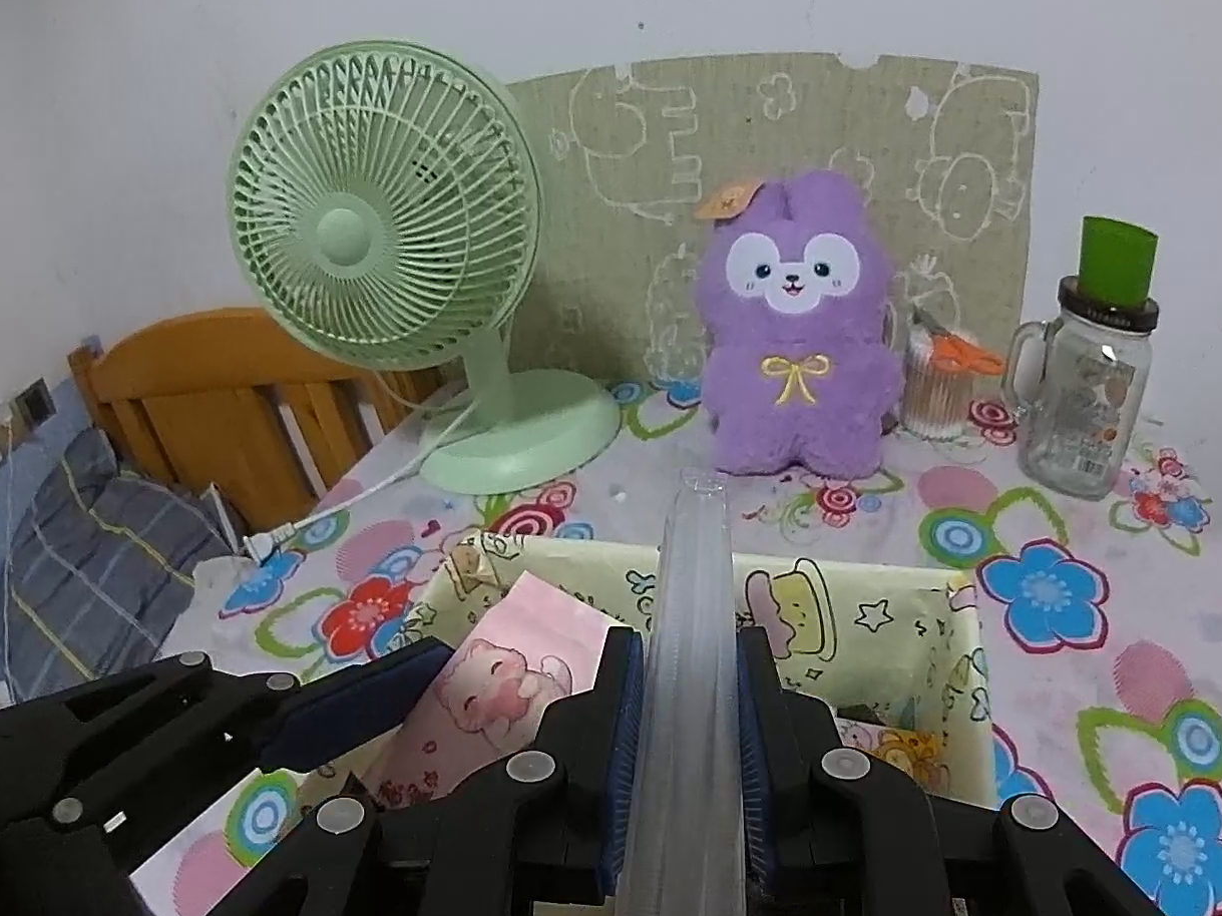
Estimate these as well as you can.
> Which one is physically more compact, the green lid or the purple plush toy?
The green lid.
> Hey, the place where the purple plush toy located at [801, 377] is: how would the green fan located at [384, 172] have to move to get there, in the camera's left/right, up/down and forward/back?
23 centimetres to the right, 10 centimetres down, 12 centimetres forward.
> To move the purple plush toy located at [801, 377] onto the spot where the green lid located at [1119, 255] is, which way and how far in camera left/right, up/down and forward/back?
19 centimetres to the right, 7 centimetres up, 10 centimetres back.
